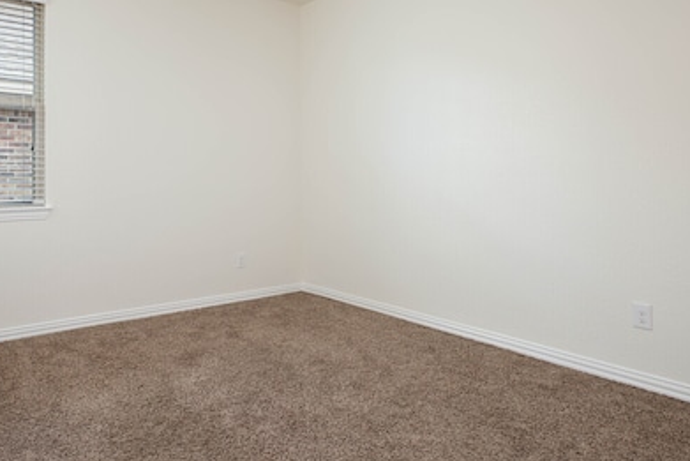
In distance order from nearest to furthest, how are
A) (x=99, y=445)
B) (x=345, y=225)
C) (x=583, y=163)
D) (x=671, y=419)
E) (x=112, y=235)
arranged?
(x=99, y=445), (x=671, y=419), (x=583, y=163), (x=112, y=235), (x=345, y=225)

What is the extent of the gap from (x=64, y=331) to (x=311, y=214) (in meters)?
2.10

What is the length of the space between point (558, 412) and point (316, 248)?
2.39 m

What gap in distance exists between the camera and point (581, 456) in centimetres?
197

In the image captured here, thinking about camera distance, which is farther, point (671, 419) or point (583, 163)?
point (583, 163)

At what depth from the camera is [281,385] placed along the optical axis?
2446 millimetres

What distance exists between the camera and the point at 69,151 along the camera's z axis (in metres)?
3.05

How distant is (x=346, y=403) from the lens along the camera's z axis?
7.52 feet

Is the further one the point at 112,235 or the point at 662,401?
the point at 112,235

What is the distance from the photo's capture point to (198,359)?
2.74 m

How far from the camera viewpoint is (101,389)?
91.1 inches

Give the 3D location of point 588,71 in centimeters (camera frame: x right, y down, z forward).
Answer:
(122, -82, 264)

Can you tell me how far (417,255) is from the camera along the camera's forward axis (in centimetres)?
355

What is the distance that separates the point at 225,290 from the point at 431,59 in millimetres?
2310

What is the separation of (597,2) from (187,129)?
2681mm

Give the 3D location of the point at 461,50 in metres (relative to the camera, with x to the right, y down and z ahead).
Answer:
(0.72, -1.14, 3.15)

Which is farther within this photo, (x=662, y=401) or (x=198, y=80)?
(x=198, y=80)

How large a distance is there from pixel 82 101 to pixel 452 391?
279cm

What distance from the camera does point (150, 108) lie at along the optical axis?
339cm

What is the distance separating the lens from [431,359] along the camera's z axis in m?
2.88

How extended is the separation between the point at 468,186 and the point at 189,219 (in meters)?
2.00

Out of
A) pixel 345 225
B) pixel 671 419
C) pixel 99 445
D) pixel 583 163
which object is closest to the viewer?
pixel 99 445

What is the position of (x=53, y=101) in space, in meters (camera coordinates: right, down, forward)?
(-1.88, -0.83, 2.95)
